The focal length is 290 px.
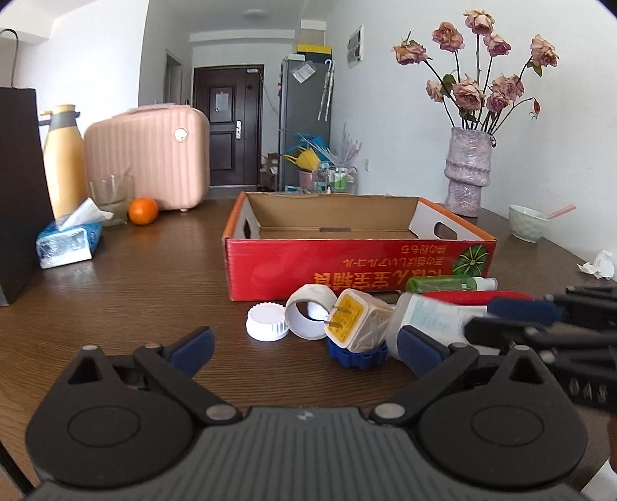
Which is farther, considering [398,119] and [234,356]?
[398,119]

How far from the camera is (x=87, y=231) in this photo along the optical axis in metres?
0.361

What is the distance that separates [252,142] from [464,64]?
13.647 ft

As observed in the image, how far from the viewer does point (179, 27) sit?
2726 millimetres

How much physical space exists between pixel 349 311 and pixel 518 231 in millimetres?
592

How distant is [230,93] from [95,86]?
2.584m

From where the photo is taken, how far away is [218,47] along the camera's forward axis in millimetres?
3649

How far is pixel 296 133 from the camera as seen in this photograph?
2.916 m

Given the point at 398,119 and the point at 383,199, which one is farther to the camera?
the point at 398,119

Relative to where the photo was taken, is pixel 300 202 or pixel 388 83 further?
pixel 388 83

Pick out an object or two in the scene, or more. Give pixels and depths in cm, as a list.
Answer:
- yellow-faced plug adapter (356,320): 20.7 cm
- blue cap (358,358): 20.9 cm
- white ribbed cap (266,321): 24.6 cm
- wooden table (127,292): 29.4 cm

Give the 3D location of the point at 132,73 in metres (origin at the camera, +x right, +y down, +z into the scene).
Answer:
(-1.656, -1.750, 1.937)

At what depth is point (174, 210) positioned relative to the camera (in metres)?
0.611

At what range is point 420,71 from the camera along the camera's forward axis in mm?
1165

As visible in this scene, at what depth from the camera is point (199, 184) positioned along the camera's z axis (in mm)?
586

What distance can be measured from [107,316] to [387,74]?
6.260ft

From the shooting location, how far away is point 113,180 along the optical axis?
488 mm

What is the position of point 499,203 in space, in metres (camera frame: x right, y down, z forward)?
(0.634, -0.180, 0.787)
